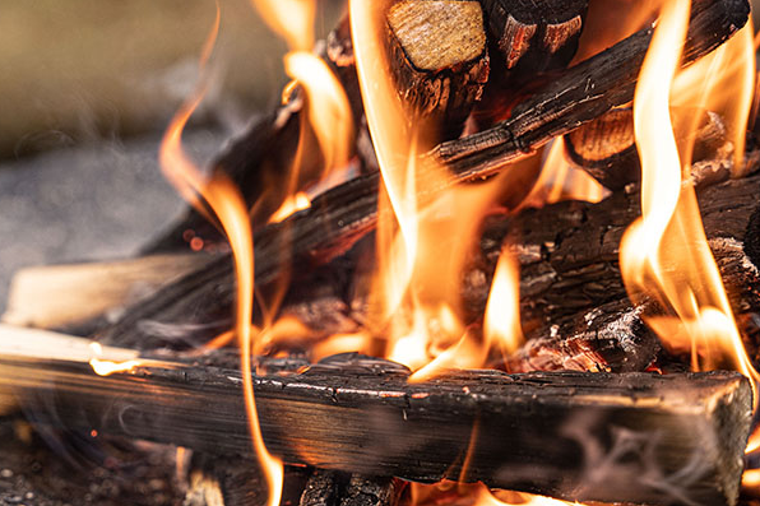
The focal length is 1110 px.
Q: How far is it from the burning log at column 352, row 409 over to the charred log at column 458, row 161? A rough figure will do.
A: roughly 9 centimetres
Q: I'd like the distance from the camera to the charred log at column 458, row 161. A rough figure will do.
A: roughly 37 centimetres
